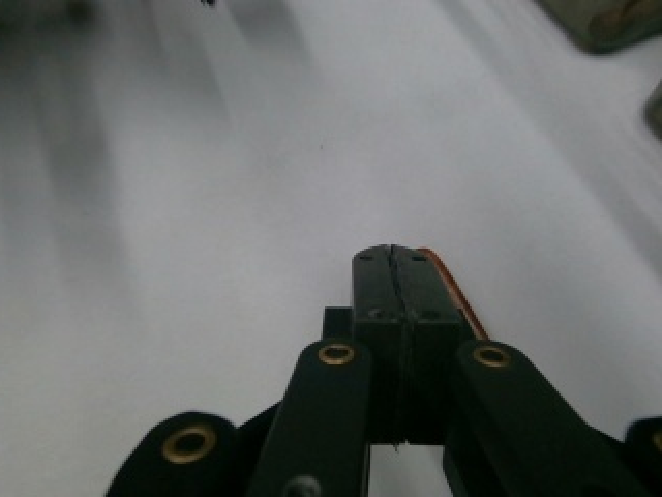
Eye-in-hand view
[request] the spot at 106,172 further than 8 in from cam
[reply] no
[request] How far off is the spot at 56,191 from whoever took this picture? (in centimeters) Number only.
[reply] 15.5
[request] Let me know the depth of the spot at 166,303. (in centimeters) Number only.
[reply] 13.3
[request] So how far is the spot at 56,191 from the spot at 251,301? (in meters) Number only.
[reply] 0.082
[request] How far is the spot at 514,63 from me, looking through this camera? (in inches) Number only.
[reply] 6.3
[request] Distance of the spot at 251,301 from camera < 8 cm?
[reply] no
